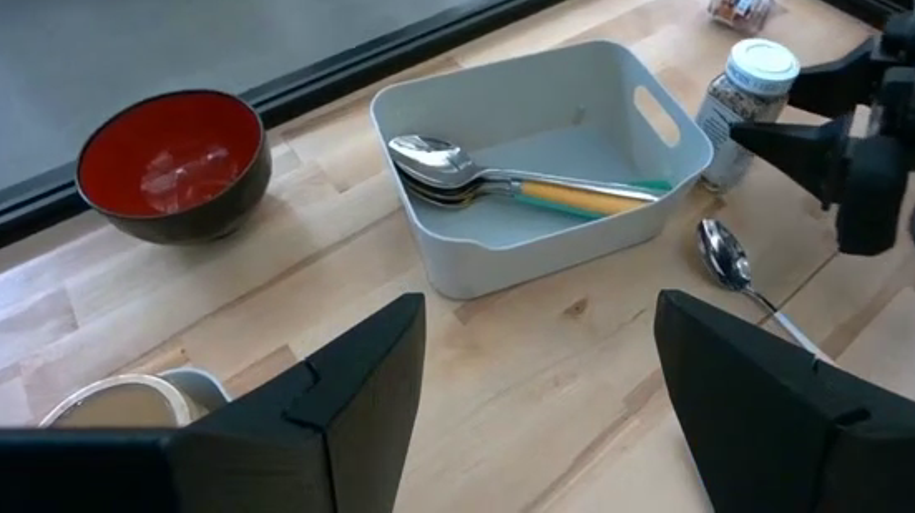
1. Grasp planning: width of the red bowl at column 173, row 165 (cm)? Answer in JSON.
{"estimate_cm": 11.6}
